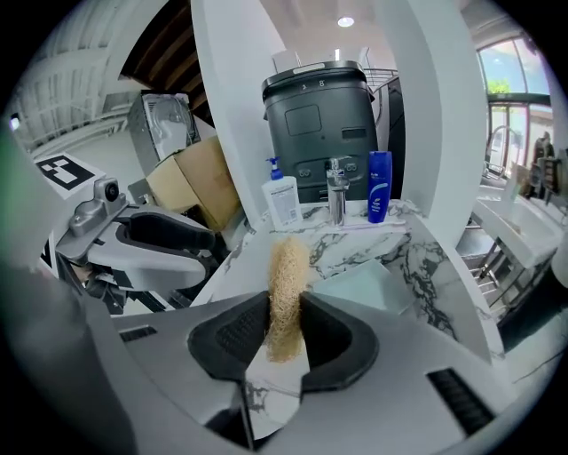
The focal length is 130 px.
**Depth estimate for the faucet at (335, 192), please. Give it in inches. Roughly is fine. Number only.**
12

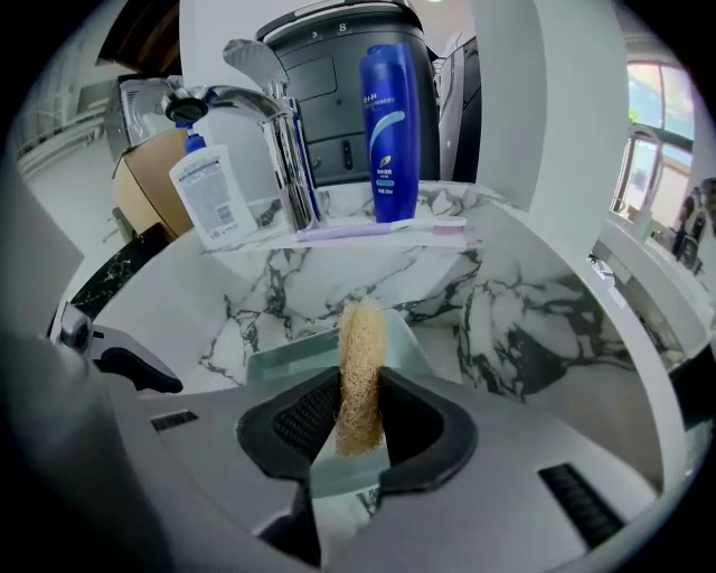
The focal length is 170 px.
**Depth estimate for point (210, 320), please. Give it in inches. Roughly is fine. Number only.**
10

